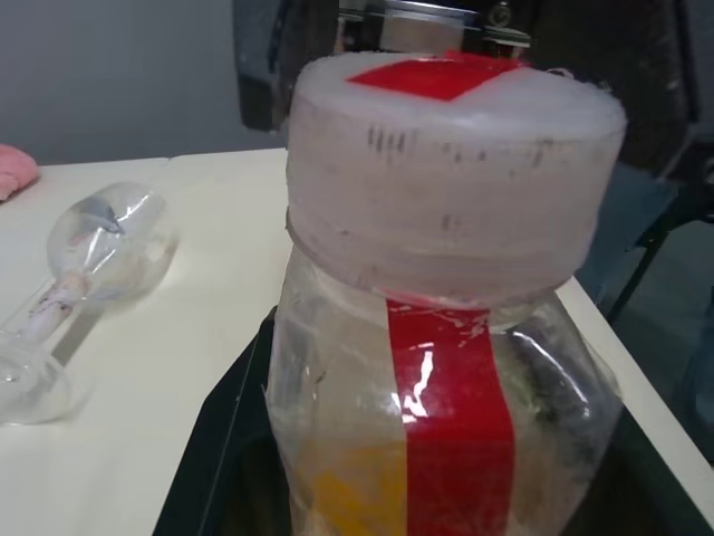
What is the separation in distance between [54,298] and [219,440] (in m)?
0.246

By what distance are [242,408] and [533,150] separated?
0.054 m

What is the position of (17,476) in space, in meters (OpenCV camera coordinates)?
(-0.162, 0.096, 0.206)

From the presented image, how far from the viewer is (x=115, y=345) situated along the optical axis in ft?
0.916

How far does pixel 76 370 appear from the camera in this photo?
262 mm

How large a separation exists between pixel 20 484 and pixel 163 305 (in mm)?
134

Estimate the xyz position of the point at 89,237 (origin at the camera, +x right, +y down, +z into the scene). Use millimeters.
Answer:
(-176, -24, 286)

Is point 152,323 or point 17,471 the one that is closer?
point 17,471

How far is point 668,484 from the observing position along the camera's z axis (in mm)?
60

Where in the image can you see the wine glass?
(95, 251)

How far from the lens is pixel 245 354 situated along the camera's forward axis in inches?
2.78

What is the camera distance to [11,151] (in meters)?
0.542

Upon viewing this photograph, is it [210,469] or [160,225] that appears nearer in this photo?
[210,469]

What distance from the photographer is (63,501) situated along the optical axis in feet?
0.640

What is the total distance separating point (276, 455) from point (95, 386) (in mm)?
238

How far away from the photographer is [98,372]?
0.852ft

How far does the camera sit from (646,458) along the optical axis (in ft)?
0.203
